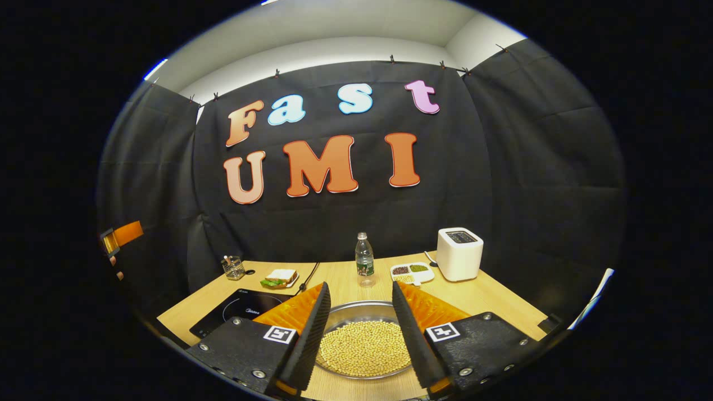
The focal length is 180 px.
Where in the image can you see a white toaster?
(459, 253)

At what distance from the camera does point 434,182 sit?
83.2cm

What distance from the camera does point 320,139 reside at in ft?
2.69

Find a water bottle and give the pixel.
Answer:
(364, 260)

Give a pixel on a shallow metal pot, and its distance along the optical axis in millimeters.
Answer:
[357,309], 368 millimeters

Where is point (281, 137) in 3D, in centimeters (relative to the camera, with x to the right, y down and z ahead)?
(-38.7, -37.0, 81.8)

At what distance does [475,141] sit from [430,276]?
0.85 metres

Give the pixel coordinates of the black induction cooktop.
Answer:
(236, 310)

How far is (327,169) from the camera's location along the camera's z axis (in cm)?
82.3

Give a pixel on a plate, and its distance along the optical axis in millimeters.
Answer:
[293,282], 560 millimeters

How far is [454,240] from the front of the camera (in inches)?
19.54

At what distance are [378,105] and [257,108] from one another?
0.69 meters

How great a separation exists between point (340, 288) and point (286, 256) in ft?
1.44

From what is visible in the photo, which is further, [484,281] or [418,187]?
[418,187]

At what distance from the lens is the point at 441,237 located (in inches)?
21.88

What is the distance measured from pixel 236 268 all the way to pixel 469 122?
56.53 inches

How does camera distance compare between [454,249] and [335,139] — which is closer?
[454,249]

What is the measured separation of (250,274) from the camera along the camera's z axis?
617 mm

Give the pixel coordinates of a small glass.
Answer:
(234, 267)

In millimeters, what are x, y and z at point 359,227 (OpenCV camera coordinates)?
(13, 147, 845)

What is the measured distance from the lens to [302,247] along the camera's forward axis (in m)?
0.84

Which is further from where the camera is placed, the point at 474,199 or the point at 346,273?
the point at 474,199

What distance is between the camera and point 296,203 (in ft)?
2.73
